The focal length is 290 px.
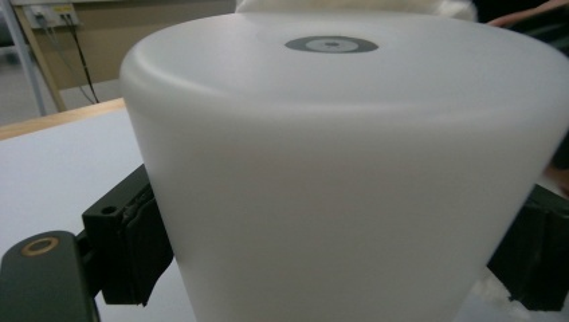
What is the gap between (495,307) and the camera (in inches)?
6.79

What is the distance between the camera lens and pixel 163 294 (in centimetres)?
18.0

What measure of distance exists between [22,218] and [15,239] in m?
0.023

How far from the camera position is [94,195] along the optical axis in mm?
251

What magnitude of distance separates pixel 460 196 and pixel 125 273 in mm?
76

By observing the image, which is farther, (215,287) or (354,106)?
(215,287)

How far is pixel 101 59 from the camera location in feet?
4.446

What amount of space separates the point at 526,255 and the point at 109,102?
1.660 ft

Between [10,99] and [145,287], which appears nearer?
[145,287]

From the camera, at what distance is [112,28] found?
1.329 metres

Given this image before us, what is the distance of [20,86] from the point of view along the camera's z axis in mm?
1989

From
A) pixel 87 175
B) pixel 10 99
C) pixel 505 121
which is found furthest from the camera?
pixel 10 99

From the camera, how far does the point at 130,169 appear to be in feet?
0.920

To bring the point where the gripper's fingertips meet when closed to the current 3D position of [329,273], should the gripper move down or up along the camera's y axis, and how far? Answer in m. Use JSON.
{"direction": "down", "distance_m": 0.020}

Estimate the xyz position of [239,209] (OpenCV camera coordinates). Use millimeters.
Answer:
(-8, 9, 53)

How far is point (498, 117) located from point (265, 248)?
45 millimetres

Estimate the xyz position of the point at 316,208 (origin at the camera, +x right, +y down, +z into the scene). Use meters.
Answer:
(0.005, 0.008, 0.050)

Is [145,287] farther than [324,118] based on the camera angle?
Yes

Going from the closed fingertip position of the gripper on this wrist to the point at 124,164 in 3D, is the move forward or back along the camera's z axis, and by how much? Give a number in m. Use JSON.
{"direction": "forward", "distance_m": 0.176}

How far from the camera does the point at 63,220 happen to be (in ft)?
0.746

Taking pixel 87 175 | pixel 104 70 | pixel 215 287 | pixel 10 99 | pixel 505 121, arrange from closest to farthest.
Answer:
pixel 505 121, pixel 215 287, pixel 87 175, pixel 104 70, pixel 10 99

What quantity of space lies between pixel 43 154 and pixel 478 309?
399 mm

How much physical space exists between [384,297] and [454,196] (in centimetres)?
2.7

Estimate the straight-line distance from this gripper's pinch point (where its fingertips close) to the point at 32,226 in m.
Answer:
0.236

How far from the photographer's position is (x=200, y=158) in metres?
0.050

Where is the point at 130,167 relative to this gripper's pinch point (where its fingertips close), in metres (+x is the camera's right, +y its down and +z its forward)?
(-0.160, 0.004, 0.173)

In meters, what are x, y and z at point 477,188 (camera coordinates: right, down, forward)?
(0.032, 0.005, 0.048)
